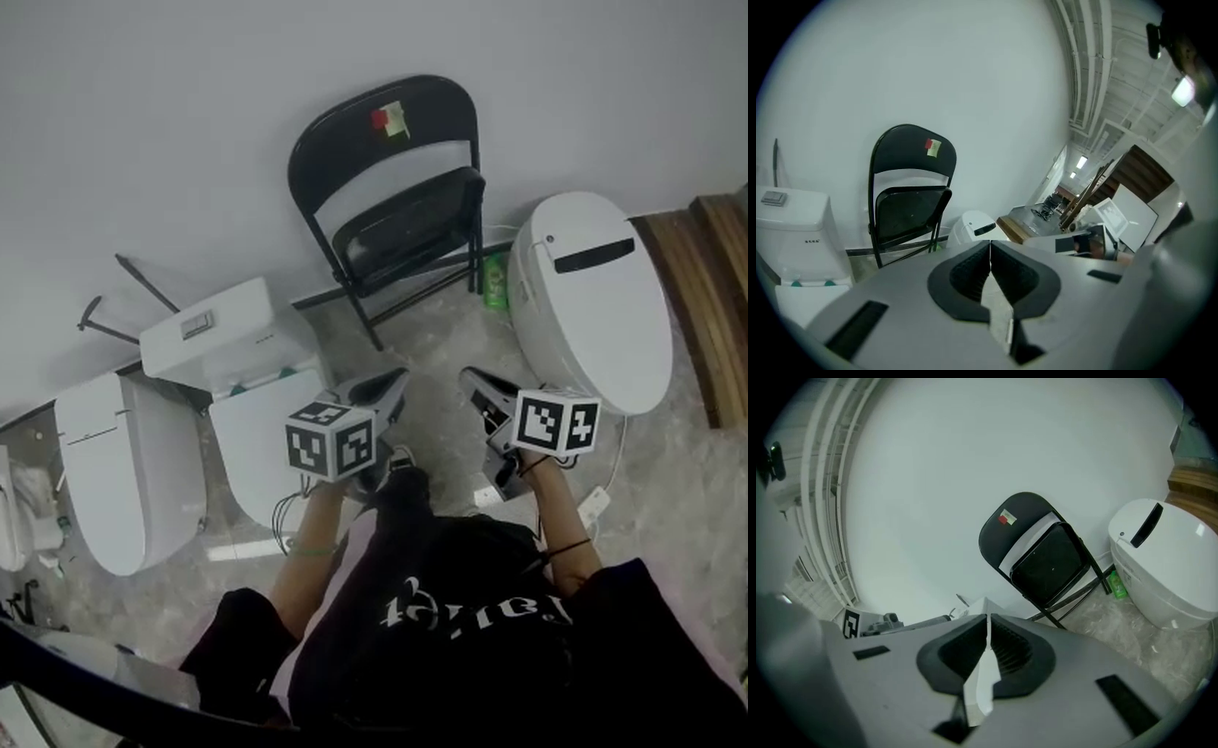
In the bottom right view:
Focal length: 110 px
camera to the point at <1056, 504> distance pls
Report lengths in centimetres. 51.7
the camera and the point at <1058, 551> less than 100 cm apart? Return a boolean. true
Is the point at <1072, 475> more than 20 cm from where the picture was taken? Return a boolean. true
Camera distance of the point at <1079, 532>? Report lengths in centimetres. 55.9
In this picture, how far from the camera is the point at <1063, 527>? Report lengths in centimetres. 49.0
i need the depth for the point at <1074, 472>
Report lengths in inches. 16.0
